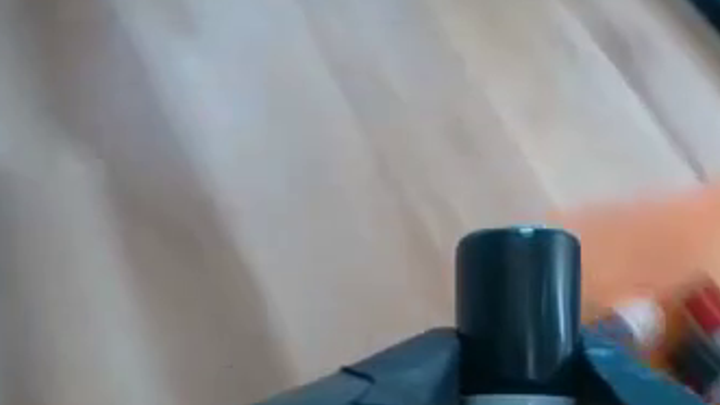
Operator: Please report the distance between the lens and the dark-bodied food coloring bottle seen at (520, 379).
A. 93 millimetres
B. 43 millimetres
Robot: A.
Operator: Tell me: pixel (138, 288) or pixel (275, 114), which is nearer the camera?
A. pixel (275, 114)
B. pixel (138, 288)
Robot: B.
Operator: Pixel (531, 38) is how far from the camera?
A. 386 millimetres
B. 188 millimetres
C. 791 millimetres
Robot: A.
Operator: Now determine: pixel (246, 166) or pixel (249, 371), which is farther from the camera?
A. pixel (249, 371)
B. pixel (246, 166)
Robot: B.
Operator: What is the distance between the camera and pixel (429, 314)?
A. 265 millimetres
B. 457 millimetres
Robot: A.
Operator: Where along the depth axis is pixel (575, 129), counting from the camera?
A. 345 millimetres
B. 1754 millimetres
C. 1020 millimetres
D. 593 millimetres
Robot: A.
